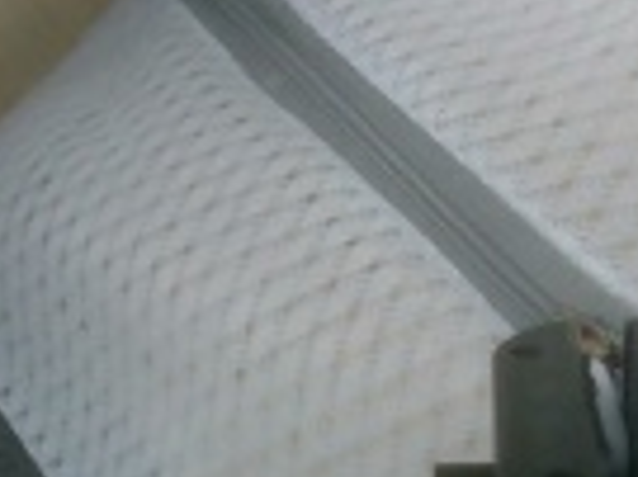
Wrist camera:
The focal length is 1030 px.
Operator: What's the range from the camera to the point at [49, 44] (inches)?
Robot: 10.4 in.
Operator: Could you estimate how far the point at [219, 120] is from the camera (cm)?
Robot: 20.9 cm.
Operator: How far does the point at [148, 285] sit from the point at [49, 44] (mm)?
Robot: 93 mm.
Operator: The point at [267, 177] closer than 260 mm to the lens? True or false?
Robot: True.
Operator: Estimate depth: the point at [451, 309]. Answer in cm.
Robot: 16.7 cm.
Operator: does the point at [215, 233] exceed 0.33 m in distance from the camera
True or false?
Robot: False.
